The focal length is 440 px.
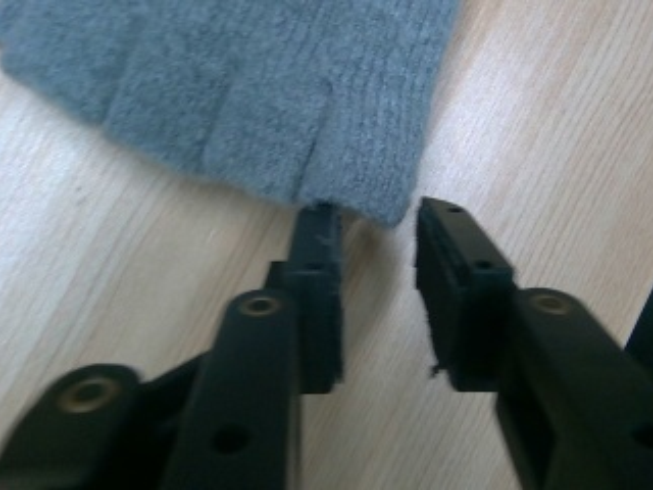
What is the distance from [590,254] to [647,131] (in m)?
0.04

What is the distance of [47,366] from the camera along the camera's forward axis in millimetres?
109

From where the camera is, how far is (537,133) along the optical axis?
0.404 feet

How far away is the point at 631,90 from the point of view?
4.99 inches

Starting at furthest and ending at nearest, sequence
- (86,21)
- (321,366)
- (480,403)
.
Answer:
(480,403) → (86,21) → (321,366)

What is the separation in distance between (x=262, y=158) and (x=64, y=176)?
1.97 inches

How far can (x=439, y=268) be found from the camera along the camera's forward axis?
8.3 centimetres

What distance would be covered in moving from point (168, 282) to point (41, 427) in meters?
0.06

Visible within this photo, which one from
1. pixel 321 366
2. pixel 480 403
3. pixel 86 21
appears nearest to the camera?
pixel 321 366

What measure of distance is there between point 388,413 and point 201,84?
9.7 centimetres

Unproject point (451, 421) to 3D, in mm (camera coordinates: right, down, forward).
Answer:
(36, 50, 123)

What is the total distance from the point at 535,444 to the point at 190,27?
0.11m

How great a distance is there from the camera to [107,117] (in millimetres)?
105

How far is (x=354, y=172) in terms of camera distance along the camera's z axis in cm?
9.5

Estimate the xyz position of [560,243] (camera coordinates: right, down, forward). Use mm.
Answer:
(68, 0, 125)

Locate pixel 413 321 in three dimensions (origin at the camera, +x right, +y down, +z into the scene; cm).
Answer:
(2.4, 2.1, 12.1)

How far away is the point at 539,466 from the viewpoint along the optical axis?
6.3cm

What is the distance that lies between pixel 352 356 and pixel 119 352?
5.8cm

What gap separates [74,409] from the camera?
0.06m

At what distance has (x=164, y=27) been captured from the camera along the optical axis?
0.10 meters

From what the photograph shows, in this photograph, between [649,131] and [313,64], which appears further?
[649,131]

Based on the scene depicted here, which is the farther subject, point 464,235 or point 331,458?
point 331,458
